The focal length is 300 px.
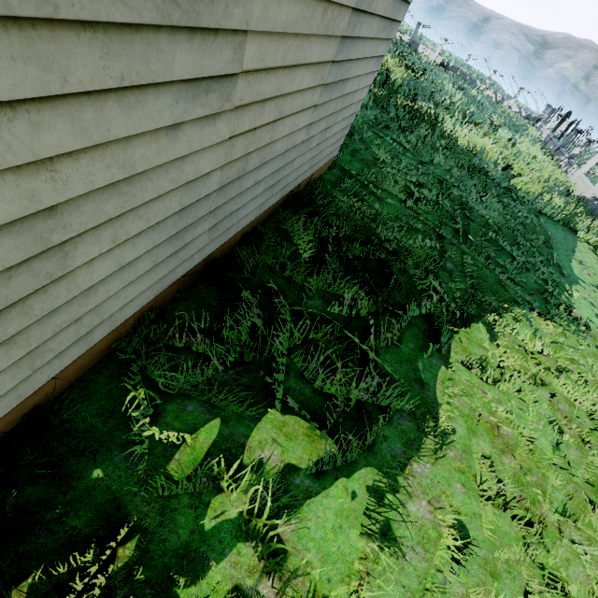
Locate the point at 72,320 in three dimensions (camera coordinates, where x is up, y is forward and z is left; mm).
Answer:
(-151, 2148, 1628)

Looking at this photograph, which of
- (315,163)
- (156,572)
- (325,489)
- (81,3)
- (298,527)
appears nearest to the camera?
(81,3)

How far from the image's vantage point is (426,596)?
9.02 ft

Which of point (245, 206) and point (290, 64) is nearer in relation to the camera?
point (290, 64)

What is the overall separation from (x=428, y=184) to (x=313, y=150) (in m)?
5.75

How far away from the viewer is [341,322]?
4402mm

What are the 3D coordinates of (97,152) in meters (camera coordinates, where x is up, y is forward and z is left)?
(0.76, 1.56, 1.05)

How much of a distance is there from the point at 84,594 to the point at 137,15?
3.25m

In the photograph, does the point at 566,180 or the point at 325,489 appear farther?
the point at 566,180

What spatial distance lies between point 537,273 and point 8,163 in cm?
1010

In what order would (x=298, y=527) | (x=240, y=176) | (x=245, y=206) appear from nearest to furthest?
(x=298, y=527)
(x=240, y=176)
(x=245, y=206)

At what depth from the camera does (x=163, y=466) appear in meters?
2.59

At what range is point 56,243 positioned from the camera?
165 centimetres

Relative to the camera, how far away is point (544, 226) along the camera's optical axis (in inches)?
449

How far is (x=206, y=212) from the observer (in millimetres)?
3002

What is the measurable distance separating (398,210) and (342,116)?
2801mm

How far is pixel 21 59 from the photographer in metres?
1.07

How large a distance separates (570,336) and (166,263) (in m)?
8.57

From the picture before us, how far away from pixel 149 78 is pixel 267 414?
292 centimetres

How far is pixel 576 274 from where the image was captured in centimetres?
955

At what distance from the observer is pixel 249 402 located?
9.82 ft

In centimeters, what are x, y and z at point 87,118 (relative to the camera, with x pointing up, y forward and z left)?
(85, 140, 99)

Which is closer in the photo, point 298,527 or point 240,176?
point 298,527
